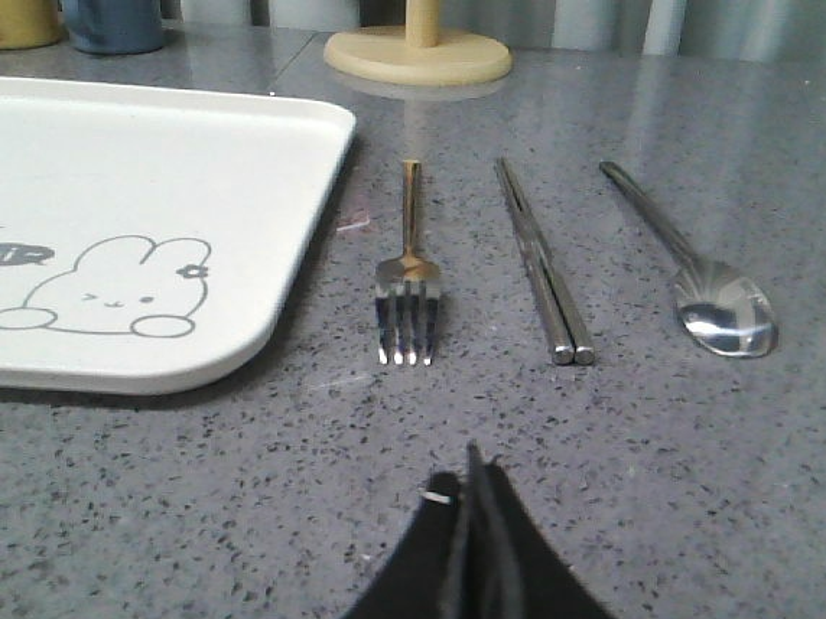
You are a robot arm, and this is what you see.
Is the spoon at (x=724, y=309) less than 10 centimeters from where the fingers end?
[A] Yes [B] No
Answer: B
Tell the distance of the fingers tips to the tray at (x=162, y=208).
[A] 25.7 centimeters [B] 6.9 centimeters [C] 13.3 centimeters [D] 49.4 centimeters
Answer: A
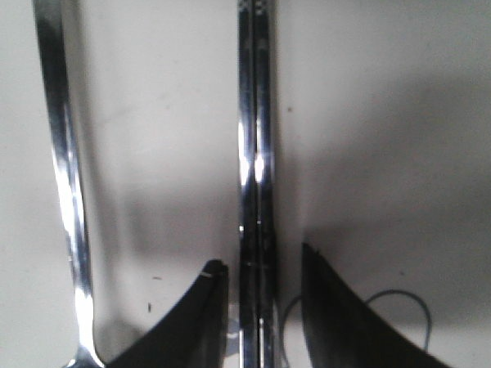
Is the slim shiny steel handle at (x=47, y=16) less than 7 centimeters from where the fingers end?
[A] No [B] Yes
Answer: A
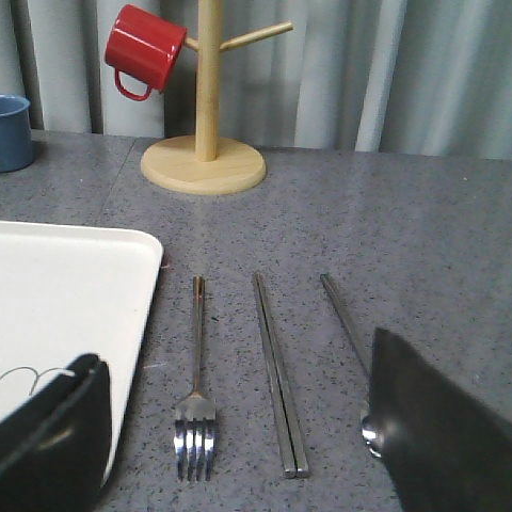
Is the tray at (x=3, y=301) less than 60 centimeters from where the fingers end?
[A] Yes [B] No
Answer: A
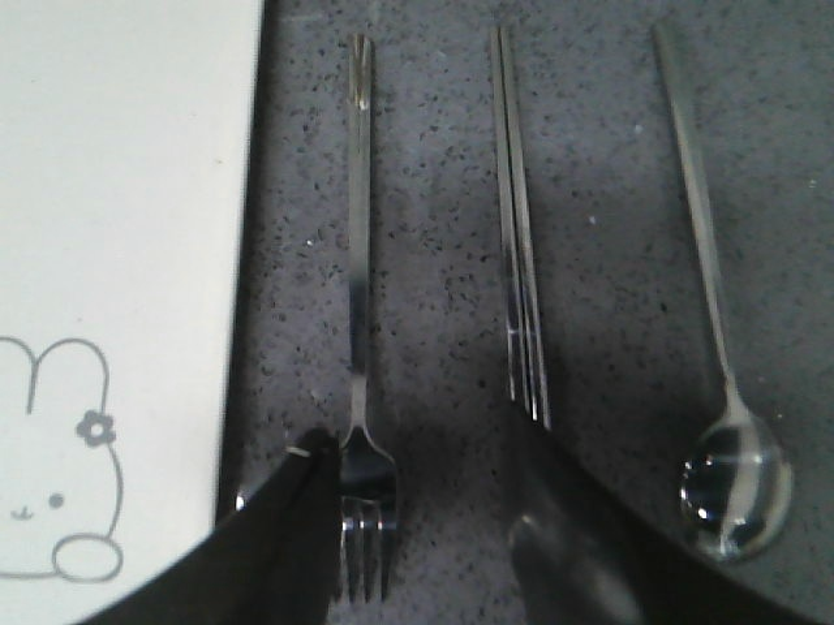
Is the slim shiny steel handle at (x=360, y=44) less than 30 centimeters from where the fingers end?
[A] No [B] Yes
Answer: B
